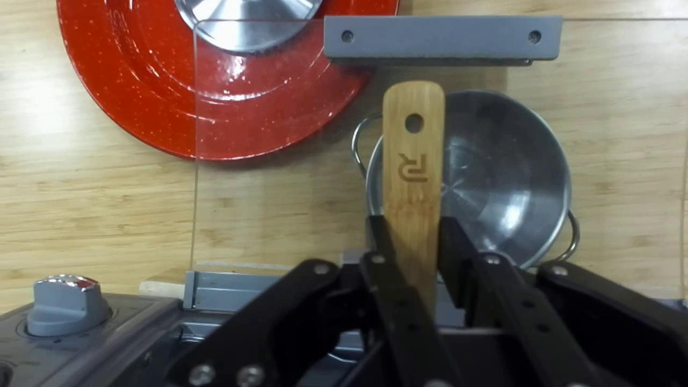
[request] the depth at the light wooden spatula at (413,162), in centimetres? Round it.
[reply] 16 cm or so.
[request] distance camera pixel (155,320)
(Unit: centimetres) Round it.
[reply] 21 cm or so.
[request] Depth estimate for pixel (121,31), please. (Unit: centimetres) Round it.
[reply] I'd estimate 30 cm.
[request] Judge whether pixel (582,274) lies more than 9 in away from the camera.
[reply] no
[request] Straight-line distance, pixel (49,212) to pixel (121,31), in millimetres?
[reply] Somewhere around 156 mm.
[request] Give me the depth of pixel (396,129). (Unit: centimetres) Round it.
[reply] I'd estimate 16 cm.
